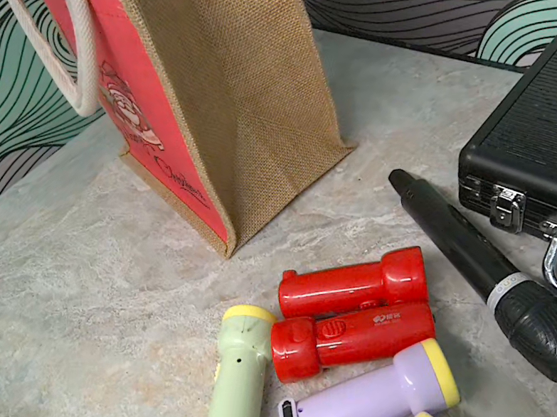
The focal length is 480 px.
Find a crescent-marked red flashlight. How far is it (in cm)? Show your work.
Pixel: (366, 335)
Edges: (272, 354), (431, 314)
Apparent span = sqrt((431 - 272)^2 + (354 - 314)^2) = 164 px
Actual span ≈ 12.2 cm
Depth = focal length * actual span / apparent span = 480 * 12.2 / 164 = 35.7 cm
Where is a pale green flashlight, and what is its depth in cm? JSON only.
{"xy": [243, 338], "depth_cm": 37.0}
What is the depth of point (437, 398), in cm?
32.0
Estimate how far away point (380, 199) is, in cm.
47.7
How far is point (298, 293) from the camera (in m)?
0.39
